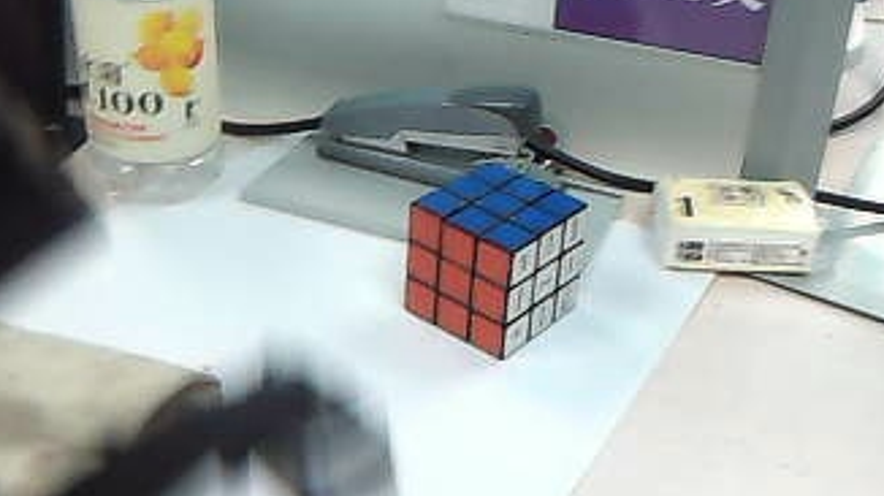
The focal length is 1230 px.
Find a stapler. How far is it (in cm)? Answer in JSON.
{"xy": [427, 134], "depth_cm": 65.1}
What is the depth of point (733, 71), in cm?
64.6
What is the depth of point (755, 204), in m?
0.622
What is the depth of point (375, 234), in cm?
61.4
